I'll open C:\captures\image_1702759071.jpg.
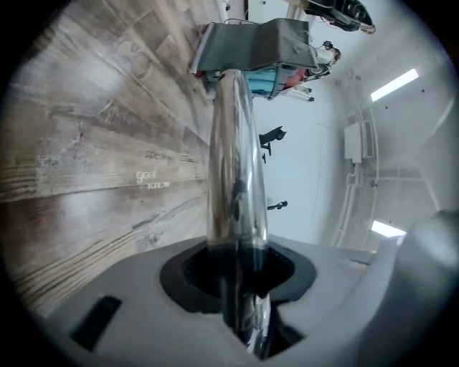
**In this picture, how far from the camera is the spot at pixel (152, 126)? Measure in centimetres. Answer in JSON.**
{"value_cm": 20}

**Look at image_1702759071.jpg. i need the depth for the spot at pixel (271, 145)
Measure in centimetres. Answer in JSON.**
{"value_cm": 232}

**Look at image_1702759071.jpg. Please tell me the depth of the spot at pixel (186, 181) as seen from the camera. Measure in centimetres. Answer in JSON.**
{"value_cm": 41}

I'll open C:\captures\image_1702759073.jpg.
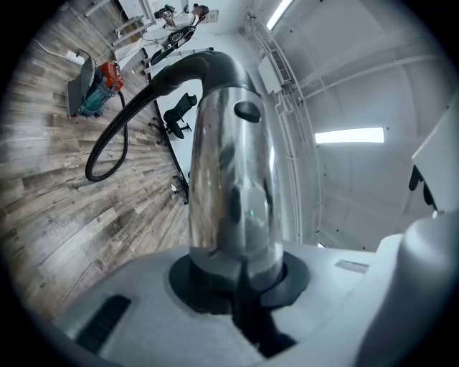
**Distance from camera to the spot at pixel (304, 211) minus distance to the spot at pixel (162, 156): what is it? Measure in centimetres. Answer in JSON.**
{"value_cm": 129}

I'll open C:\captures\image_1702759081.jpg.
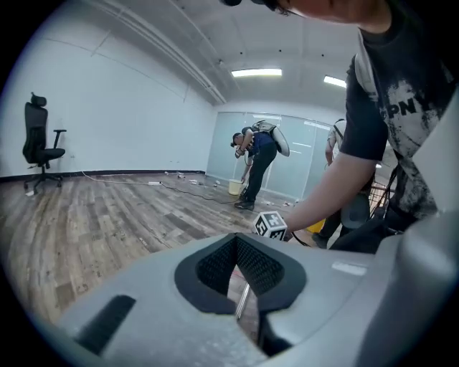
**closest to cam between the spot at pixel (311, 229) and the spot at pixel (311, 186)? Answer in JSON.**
{"value": "spot at pixel (311, 229)"}

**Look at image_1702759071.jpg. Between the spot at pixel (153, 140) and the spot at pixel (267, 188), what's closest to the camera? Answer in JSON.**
{"value": "spot at pixel (153, 140)"}

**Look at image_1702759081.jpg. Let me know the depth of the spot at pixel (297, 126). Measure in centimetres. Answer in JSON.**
{"value_cm": 260}

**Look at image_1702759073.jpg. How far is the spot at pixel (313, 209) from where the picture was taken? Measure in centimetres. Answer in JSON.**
{"value_cm": 312}

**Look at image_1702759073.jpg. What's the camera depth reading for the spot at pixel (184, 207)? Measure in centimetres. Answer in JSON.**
{"value_cm": 208}

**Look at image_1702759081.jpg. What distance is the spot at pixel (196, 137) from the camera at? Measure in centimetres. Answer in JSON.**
{"value_cm": 316}

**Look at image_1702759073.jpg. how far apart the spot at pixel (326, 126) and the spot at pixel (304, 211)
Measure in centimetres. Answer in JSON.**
{"value_cm": 264}

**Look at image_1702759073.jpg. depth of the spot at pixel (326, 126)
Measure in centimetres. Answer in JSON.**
{"value_cm": 182}

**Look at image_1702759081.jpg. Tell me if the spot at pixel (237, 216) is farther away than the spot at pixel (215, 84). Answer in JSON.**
{"value": false}

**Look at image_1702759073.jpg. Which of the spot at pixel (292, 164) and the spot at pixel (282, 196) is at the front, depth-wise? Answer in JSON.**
{"value": "spot at pixel (292, 164)"}

